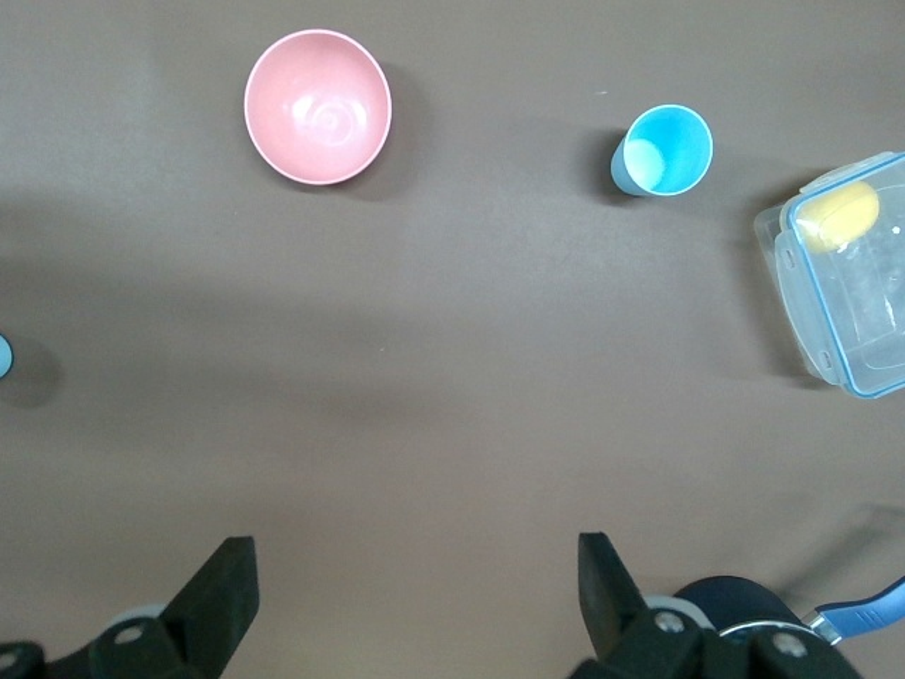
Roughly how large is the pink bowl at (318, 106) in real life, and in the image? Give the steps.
Real size ≈ 13.8 cm
Edge pixels: (318, 30), (318, 184)
Apparent size = 184 − 30 = 154 px
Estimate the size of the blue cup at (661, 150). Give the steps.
Real size ≈ 8.2 cm
Edge pixels: (617, 150), (711, 150)
Apparent size = 711 − 617 = 94 px
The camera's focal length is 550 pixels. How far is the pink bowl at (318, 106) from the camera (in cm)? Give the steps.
Depth = focal length × real size ÷ apparent size = 550 × 13.8 ÷ 154 = 49.3 cm
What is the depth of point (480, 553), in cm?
61.5
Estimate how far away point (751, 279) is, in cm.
56.7
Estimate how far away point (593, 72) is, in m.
0.539
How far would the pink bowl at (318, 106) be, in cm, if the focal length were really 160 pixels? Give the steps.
Depth = focal length × real size ÷ apparent size = 160 × 13.8 ÷ 154 = 14.3 cm
